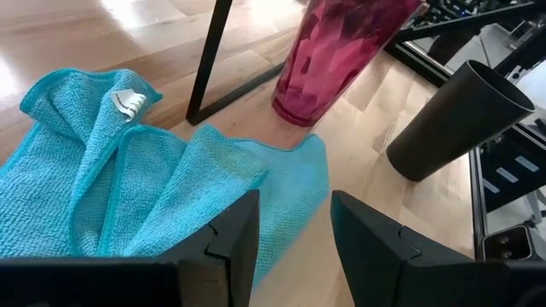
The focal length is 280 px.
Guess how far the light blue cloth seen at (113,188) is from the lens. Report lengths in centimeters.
16.9
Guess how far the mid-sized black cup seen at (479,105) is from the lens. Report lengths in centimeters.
25.3
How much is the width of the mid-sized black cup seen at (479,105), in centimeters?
6.7
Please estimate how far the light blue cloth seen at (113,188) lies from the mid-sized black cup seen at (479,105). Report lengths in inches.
12.1
